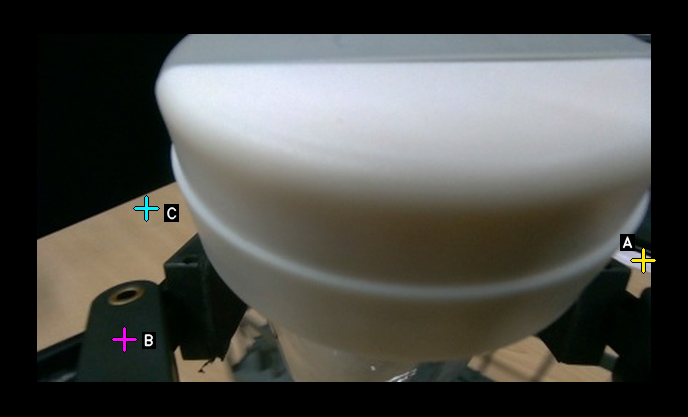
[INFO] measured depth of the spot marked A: 36.7 cm
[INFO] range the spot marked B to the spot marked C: 45.7 cm
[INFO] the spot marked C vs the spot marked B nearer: The spot marked B
